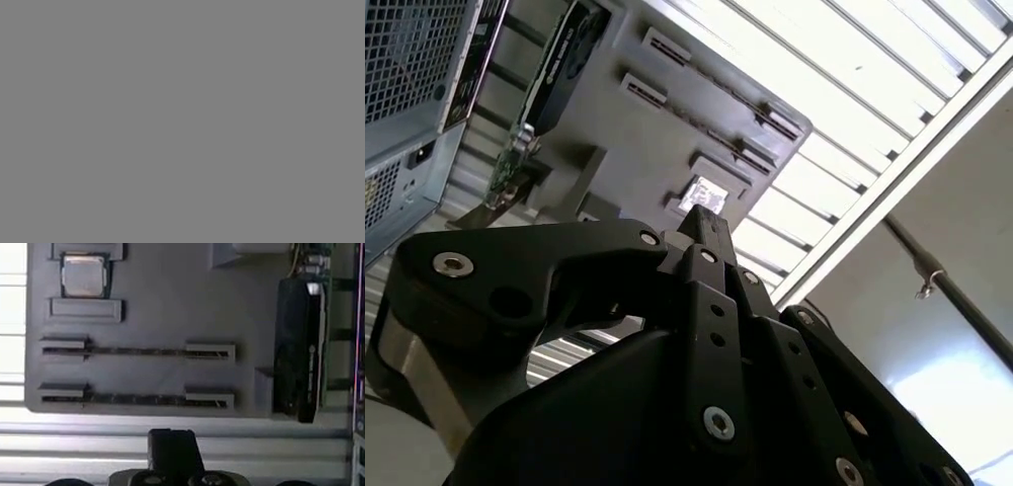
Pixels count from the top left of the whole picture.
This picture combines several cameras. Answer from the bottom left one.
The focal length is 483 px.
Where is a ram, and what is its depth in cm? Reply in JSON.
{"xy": [138, 351], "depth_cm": 36.9}
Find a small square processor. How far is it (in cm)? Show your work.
Pixel: (83, 275)
Endpoints: (61, 274), (108, 277)
Apparent span = sqrt((108 - 61)**2 + (277 - 274)**2) = 47 px
Real span ~ 3.6 cm
Depth = focal length * real span / apparent span = 483 * 3.6 / 47 = 37.0 cm
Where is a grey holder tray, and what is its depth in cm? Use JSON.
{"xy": [169, 305], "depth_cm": 37.0}
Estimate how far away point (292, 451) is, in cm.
37.5
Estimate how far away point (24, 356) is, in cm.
37.5
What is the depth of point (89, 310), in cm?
36.5
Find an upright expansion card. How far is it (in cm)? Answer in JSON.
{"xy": [299, 354], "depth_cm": 30.5}
